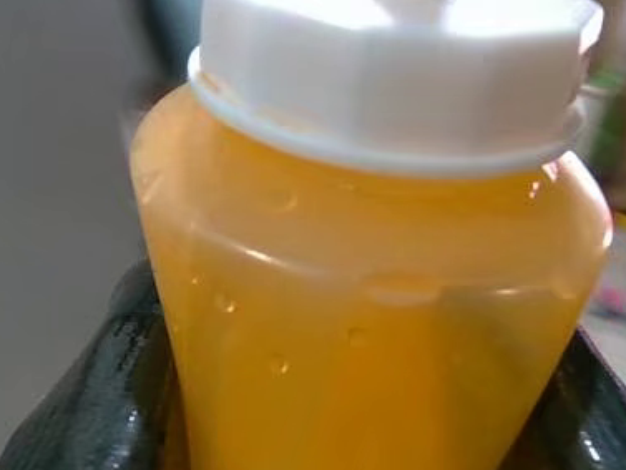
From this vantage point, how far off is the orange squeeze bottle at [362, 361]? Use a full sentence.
From where the picture was taken, the orange squeeze bottle at [362, 361] is about 5.6 cm away.
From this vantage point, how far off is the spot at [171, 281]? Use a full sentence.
From where the picture was taken, the spot at [171, 281] is about 6.0 cm away.
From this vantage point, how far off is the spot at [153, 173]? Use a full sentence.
From where the picture was taken, the spot at [153, 173] is about 6.0 cm away.
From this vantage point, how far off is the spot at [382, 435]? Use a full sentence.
From where the picture was taken, the spot at [382, 435] is about 6.0 cm away.
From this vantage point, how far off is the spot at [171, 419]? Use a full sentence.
From where the picture was taken, the spot at [171, 419] is about 6.2 cm away.
